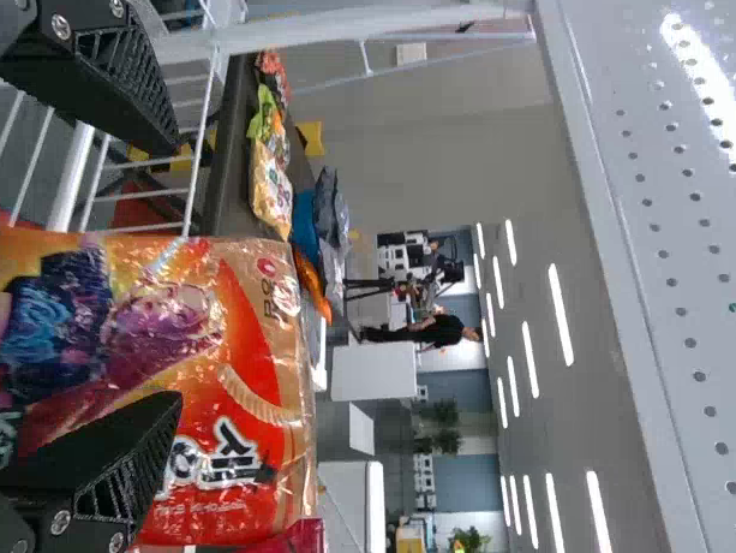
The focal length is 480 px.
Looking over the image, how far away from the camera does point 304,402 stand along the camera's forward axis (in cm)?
25.0

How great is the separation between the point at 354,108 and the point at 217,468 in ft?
5.508

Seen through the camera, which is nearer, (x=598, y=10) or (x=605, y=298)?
(x=605, y=298)

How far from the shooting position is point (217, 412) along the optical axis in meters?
0.217

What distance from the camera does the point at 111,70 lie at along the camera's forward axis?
0.379 ft

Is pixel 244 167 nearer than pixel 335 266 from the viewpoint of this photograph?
Yes

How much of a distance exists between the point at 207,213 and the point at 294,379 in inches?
32.31

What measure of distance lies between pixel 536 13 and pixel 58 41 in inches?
13.05

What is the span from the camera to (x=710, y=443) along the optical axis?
8.29 inches

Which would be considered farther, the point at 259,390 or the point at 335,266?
the point at 335,266

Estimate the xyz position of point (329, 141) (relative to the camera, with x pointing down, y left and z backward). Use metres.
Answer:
(-0.509, 0.145, -1.773)

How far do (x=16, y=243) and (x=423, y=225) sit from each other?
207.7cm

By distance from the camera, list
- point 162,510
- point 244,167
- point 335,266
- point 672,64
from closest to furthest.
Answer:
point 162,510 < point 672,64 < point 244,167 < point 335,266

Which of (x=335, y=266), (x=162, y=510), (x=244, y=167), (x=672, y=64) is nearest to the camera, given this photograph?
(x=162, y=510)

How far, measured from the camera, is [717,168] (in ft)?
0.855

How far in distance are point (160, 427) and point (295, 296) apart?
0.503ft

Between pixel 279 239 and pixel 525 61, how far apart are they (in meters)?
1.054

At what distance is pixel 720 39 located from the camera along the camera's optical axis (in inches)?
11.65

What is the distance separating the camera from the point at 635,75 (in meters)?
0.294

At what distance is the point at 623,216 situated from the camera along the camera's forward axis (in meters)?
0.259

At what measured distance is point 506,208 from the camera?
2143 mm

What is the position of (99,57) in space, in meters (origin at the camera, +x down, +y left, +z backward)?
(-0.052, 0.064, -0.111)

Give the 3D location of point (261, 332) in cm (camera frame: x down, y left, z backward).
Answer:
(2.9, 5.6, -24.9)
